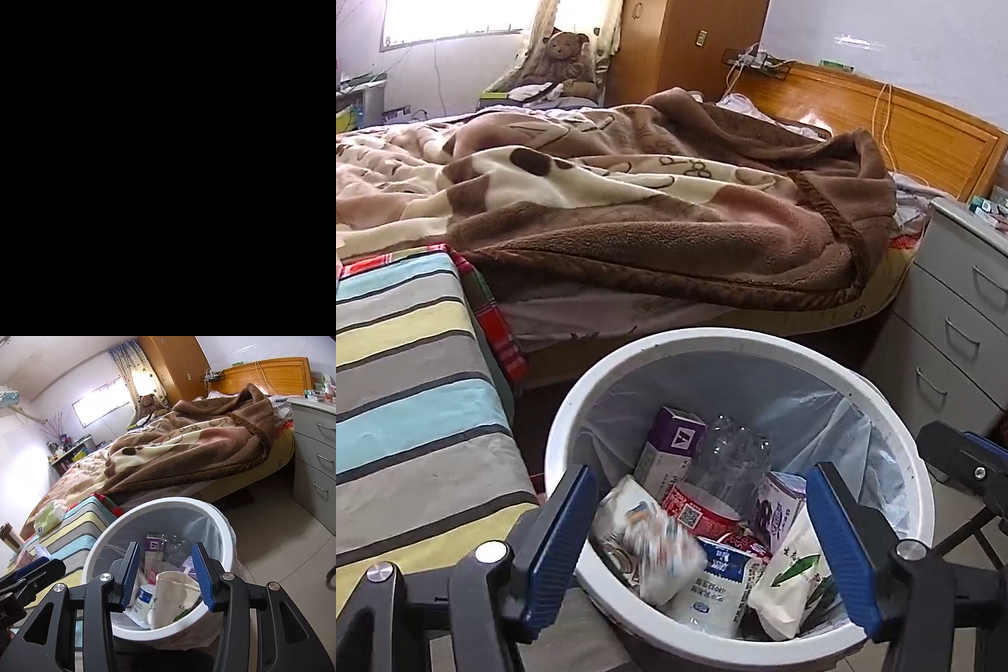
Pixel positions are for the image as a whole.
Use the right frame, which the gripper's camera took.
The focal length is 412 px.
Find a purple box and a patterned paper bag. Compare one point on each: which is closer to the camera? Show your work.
Purple box: at (669, 449), depth ≈ 31.0 cm
Patterned paper bag: at (652, 551), depth ≈ 21.6 cm
Depths: 21.6 < 31.0
Closer: patterned paper bag
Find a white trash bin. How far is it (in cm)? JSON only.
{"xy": [910, 494], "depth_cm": 23.3}
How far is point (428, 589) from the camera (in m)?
0.06
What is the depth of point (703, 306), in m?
0.57
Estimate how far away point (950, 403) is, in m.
0.81
